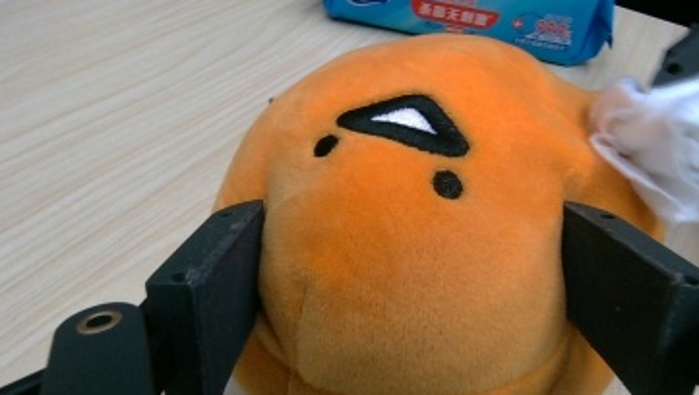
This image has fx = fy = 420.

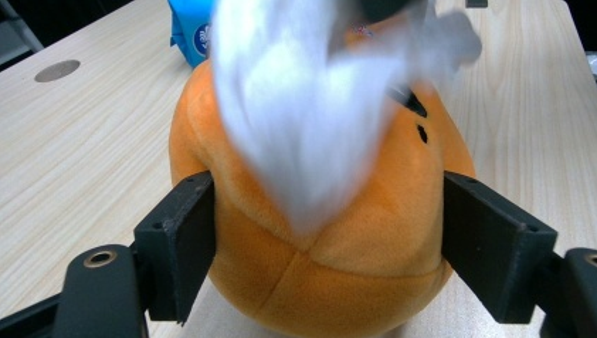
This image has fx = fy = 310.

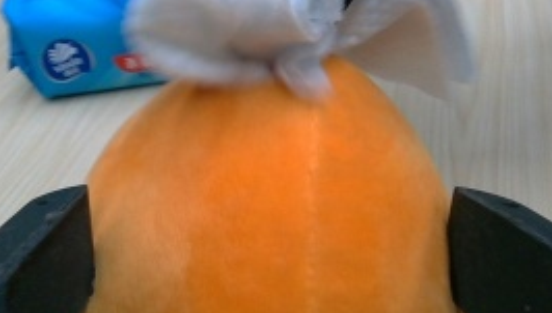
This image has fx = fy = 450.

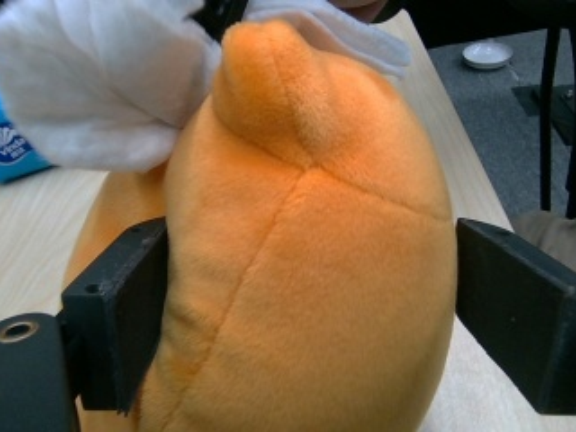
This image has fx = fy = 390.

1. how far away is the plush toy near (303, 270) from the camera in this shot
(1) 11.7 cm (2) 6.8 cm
2
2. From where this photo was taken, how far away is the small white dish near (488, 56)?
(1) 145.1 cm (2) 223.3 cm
1
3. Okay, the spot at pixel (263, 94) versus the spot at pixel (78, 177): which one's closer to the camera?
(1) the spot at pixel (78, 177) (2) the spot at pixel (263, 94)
2
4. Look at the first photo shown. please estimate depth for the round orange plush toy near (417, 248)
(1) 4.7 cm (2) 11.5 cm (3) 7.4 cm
3
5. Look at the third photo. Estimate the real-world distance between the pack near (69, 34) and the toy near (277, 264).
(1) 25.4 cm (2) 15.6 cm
1
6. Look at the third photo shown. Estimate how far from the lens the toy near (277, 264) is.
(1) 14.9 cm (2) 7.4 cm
2
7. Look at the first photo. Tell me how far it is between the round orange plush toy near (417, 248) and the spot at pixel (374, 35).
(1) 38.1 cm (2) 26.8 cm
2
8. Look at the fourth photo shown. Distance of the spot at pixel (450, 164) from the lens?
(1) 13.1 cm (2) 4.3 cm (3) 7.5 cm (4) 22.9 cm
4
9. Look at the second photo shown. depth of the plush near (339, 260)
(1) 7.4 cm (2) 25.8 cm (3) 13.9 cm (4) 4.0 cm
1
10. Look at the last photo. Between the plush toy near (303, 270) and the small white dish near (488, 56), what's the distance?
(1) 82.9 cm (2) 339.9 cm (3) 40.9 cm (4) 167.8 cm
4
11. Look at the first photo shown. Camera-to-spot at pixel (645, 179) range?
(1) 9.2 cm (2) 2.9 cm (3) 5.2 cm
1
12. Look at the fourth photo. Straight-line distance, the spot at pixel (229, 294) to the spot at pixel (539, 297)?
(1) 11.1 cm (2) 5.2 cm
2
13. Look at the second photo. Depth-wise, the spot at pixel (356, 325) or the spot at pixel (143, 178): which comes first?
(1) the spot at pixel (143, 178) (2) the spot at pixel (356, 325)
2
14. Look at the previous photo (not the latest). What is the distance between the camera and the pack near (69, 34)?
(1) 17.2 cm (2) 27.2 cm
2
